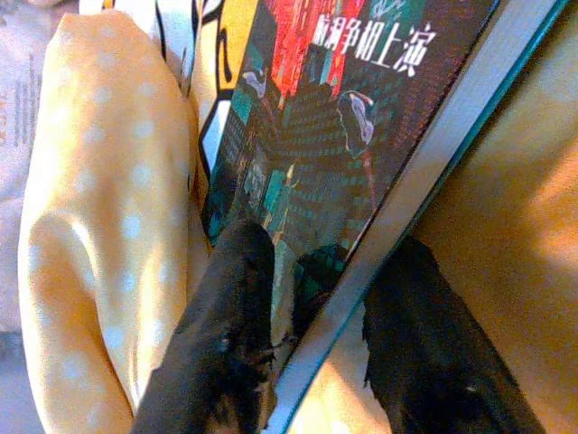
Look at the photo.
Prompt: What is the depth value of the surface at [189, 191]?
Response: That's 196 millimetres.

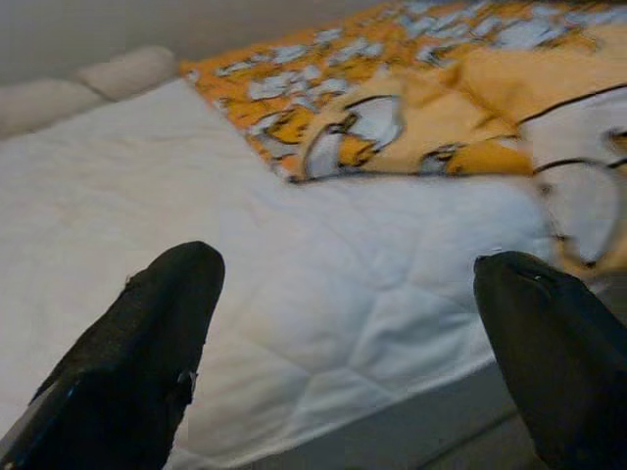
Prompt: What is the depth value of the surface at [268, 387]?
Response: That's 391 millimetres.

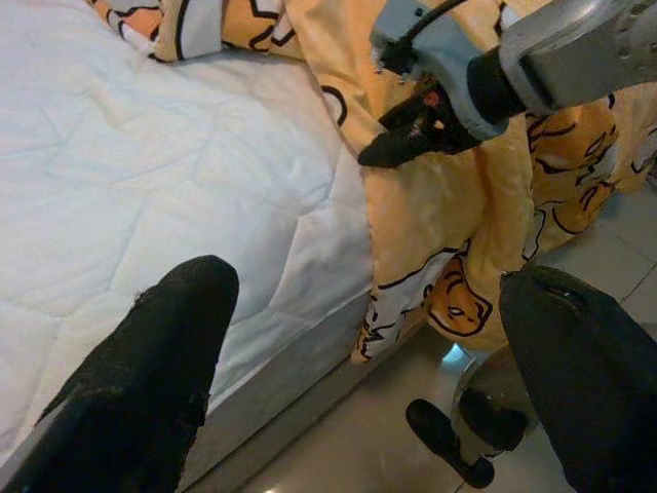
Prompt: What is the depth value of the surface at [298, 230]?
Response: That's 364 millimetres.

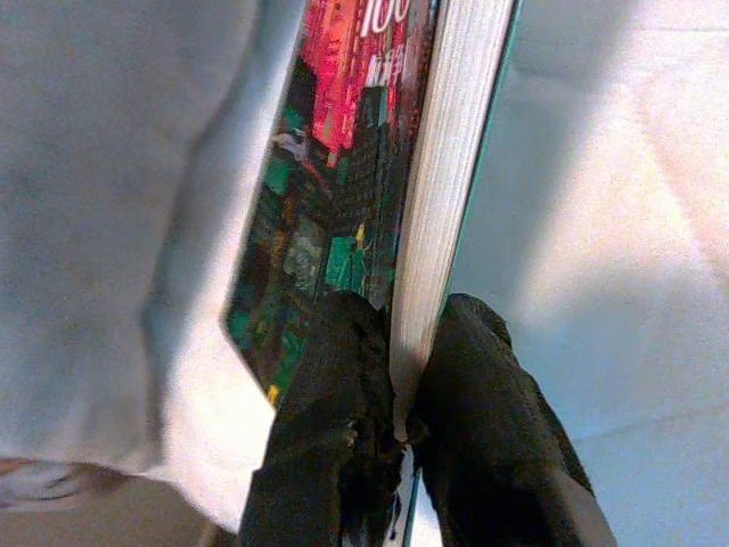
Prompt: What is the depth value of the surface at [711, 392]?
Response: That's 125 millimetres.

